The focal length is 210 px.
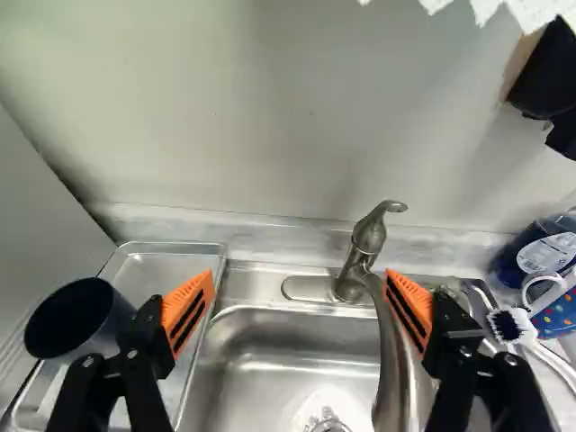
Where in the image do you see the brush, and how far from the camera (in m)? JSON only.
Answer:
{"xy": [512, 327], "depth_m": 0.363}

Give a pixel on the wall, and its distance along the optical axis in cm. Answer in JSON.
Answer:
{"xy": [225, 109], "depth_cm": 30.2}

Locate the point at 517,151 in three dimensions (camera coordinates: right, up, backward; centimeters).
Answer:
(33.7, 11.2, -31.9)

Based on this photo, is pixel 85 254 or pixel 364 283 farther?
pixel 85 254

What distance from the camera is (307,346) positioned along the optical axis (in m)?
0.504

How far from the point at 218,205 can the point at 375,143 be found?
31.1 cm

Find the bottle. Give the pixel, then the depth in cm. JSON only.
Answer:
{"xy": [540, 256], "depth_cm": 36.7}

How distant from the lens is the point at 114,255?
17.34 inches

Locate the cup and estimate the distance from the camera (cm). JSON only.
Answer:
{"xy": [72, 319], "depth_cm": 25.7}

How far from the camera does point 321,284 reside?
438 mm

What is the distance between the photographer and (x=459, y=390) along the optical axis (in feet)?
0.286

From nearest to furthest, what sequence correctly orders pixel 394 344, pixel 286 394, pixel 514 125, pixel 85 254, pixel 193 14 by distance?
pixel 394 344, pixel 193 14, pixel 514 125, pixel 85 254, pixel 286 394

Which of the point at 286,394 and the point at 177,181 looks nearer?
the point at 177,181

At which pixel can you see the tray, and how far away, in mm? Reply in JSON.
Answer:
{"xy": [166, 265], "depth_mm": 465}

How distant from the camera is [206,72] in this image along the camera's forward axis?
27.0cm

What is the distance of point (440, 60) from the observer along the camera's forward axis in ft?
0.810

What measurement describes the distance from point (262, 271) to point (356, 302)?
203 millimetres

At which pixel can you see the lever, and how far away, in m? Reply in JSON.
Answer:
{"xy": [385, 209], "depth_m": 0.268}

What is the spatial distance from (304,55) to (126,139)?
0.305 metres

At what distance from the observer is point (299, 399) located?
1.574 ft

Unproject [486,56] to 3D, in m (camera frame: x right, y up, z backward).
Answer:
(0.221, 0.196, -0.239)

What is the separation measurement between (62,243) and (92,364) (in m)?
0.365

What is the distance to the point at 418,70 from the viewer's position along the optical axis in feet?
0.837
